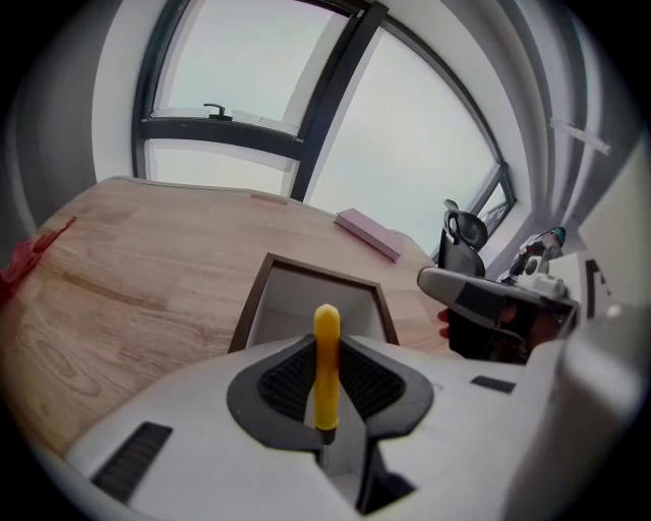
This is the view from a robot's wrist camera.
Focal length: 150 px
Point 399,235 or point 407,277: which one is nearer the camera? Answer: point 407,277
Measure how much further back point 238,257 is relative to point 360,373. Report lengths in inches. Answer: 6.6 inches
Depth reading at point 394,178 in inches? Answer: 35.4 inches
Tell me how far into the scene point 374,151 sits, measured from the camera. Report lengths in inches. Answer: 29.9 inches
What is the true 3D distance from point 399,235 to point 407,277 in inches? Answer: 13.1 inches
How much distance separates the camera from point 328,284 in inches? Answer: 6.0 inches
